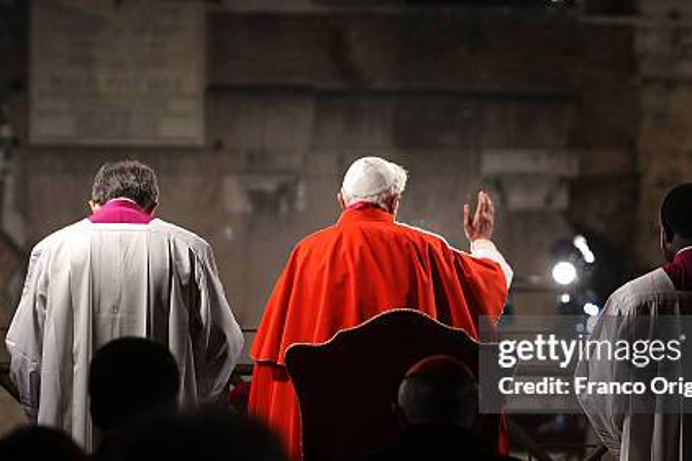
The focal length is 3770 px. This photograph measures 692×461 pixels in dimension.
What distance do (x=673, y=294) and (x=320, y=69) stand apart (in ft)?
75.2

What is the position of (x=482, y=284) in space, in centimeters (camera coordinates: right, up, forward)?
(50, -20, 1388)

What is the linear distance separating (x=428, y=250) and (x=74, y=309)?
1.30m

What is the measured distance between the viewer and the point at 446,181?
34932mm

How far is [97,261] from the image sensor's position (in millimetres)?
13698

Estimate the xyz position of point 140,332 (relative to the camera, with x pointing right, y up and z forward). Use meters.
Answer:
(-0.75, -0.37, 13.72)

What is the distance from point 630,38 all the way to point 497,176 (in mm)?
1918

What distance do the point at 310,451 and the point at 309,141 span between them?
22134 mm

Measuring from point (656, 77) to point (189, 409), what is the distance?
31.1m

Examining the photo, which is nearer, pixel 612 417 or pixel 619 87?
pixel 612 417

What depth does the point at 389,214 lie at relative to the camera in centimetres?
1395

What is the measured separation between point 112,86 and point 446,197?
128 inches

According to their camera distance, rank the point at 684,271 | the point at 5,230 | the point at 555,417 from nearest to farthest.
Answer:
the point at 684,271, the point at 555,417, the point at 5,230

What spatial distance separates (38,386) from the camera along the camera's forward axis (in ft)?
45.1

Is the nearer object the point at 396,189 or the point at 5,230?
the point at 396,189

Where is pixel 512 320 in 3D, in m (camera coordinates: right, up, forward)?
(1.36, -0.74, 30.78)

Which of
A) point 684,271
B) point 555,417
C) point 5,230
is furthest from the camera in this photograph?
point 5,230

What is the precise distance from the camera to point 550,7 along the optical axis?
115 ft

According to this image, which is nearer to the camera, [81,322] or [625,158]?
[81,322]

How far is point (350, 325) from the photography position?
1347 cm

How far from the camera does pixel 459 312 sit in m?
13.7

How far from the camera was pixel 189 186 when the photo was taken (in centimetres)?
3490

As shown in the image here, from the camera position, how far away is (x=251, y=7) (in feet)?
114
